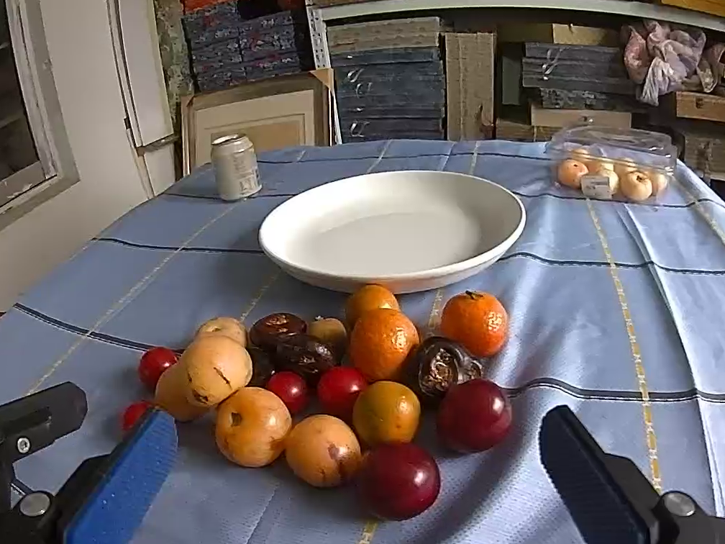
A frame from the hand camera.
If the items were listed from top to bottom as they appear in the image, would the topmost oranges come after the dark red plum?
Options: no | yes

no

Were the photo printed and hung upside down on a wall, which of the topmost oranges or the dark red plum would be seen nearer the ceiling?
Options: the dark red plum | the topmost oranges

the dark red plum

